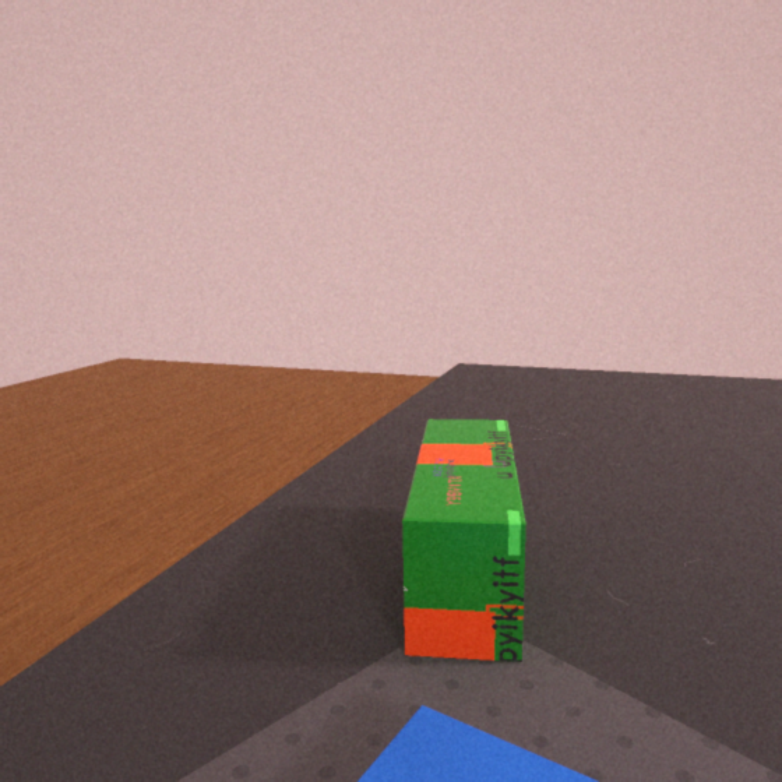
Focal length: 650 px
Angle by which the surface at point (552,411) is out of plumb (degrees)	90°
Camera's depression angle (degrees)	14°
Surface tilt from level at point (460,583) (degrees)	90°
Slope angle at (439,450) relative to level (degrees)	0°
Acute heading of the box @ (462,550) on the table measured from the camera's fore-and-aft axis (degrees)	7°
